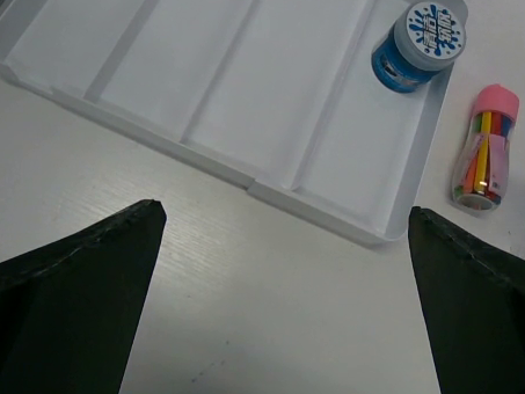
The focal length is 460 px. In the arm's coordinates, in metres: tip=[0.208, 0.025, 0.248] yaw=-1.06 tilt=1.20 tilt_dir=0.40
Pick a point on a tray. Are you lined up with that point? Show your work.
Tray: pixel (194, 16)
Going straight down, the gripper lands at: (210, 266)
Offset right in the image ≈ -0.031 m
Offset up in the image ≈ 0.225 m
Image right, in the arm's axes = (cos(yaw), sin(yaw)) = (cos(-1.06), sin(-1.06)) = (0.489, -0.872)
Image up, in the arm's axes = (-sin(yaw), cos(yaw)) = (0.872, 0.489)
Move = offset right · image right + offset up · image up = -0.031 · (0.489, -0.872) + 0.225 · (0.872, 0.489) = (0.181, 0.137) m
Target = tip + move = (0.208, 0.025) + (0.181, 0.137) = (0.389, 0.162) m
Distance to move = √(0.181² + 0.137²) = 0.227 m
Lined up (within 0.02 m)? 0.227 ≥ 0.02, so no
